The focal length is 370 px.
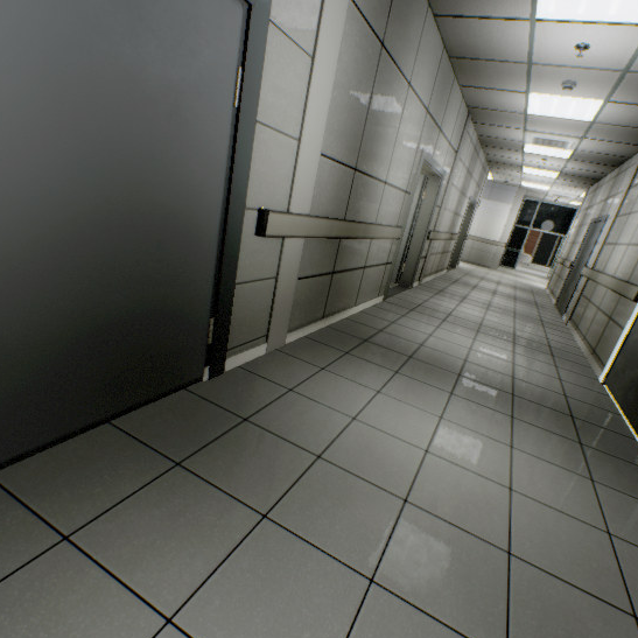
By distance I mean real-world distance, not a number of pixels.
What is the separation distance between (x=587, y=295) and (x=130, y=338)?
24.1 ft

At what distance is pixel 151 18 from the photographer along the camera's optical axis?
154cm

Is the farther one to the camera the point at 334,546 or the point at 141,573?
the point at 334,546

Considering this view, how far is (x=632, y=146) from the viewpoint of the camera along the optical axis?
6440 millimetres

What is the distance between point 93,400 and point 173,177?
113cm

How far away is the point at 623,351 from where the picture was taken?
388 centimetres

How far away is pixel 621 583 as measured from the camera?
5.09 ft

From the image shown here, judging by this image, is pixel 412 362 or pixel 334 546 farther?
pixel 412 362

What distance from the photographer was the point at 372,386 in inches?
116

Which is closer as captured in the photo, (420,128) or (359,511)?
(359,511)

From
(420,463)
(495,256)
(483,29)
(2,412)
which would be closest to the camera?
(2,412)

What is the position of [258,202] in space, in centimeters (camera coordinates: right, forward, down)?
(-39, 248, -75)

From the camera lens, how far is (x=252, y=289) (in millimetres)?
2724

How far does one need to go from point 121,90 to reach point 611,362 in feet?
16.5

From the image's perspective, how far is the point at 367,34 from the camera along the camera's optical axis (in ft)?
9.91

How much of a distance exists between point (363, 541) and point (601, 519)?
144 centimetres

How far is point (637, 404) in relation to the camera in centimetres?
314

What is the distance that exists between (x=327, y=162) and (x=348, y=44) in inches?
31.5

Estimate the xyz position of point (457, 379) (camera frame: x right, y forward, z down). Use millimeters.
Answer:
(1311, 3421, 575)

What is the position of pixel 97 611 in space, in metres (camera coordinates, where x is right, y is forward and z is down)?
(-0.67, 1.13, 0.89)

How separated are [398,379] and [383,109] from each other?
2.61 metres

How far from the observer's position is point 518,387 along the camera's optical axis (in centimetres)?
353

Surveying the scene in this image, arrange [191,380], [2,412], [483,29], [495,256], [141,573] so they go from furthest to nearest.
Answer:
[495,256] → [483,29] → [191,380] → [2,412] → [141,573]
